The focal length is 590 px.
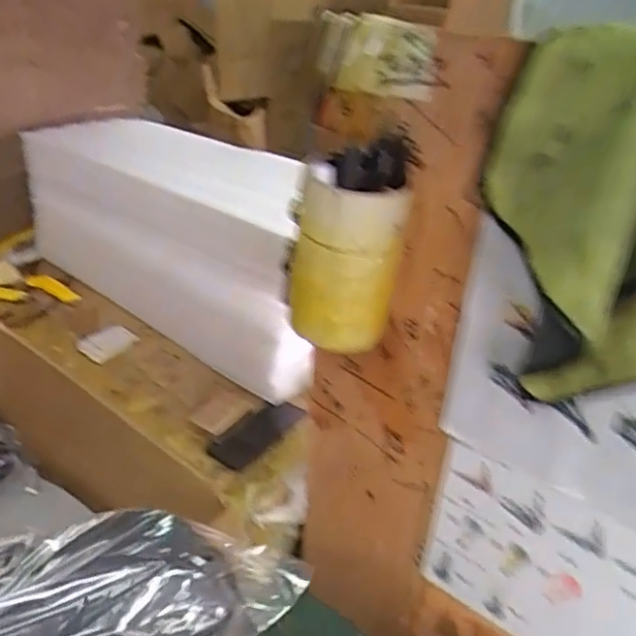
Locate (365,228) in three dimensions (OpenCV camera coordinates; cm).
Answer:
(3.5, -6.5, 42.5)

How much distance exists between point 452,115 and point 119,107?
3.832ft

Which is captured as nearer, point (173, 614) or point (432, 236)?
point (173, 614)

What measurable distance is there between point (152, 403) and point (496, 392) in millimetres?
672

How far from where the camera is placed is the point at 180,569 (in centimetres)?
35.1

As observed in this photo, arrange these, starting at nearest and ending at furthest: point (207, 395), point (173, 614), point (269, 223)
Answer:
point (173, 614) < point (269, 223) < point (207, 395)

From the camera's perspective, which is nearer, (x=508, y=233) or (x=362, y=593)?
(x=508, y=233)

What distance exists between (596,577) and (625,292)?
273mm

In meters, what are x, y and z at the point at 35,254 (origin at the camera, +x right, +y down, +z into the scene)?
(-0.664, -0.149, 1.388)

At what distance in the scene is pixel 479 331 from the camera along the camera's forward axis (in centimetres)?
47.4

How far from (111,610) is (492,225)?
1.154 feet

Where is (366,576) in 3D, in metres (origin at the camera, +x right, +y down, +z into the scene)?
(0.057, 0.303, 0.693)

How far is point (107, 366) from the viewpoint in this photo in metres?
1.076

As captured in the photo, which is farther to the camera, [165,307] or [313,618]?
[165,307]

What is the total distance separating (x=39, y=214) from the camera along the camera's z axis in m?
1.339

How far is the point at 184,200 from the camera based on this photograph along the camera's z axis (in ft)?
3.173

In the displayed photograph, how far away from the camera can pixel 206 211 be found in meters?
0.956

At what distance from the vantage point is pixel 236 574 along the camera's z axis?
36.7 cm

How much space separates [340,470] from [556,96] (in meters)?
0.432

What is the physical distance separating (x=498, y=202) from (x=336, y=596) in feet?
1.841

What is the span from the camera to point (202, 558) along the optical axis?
1.170ft

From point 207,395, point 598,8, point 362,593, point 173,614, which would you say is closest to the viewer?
point 173,614

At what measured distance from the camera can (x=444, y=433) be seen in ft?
1.762
